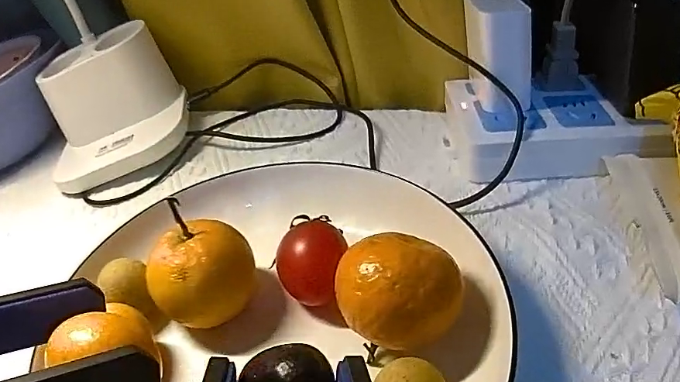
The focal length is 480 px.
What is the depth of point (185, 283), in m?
0.167
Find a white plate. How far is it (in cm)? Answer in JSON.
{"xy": [455, 227], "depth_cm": 17.0}
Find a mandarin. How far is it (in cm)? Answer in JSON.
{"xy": [398, 289], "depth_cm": 14.1}
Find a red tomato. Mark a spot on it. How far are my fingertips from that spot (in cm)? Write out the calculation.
Where the fingertips would meet: at (288, 378), depth ~ 12.9 cm
Red tomato: at (311, 263), depth ~ 17.2 cm
Forward = object depth - fingertip depth = 17.2 - 12.9 = 4.3 cm
Right of the fingertips ~ 0.9 cm
Down from the fingertips ~ -3.0 cm
Total distance = sqrt(forward**2 + right**2 + down**2) = sqrt(4.3**2 + 0.9**2 + (-3.0)**2) = 5.3 cm
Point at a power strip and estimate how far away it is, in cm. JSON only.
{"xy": [558, 150], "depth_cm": 20.5}
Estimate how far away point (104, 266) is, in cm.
19.3
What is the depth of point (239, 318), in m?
0.189
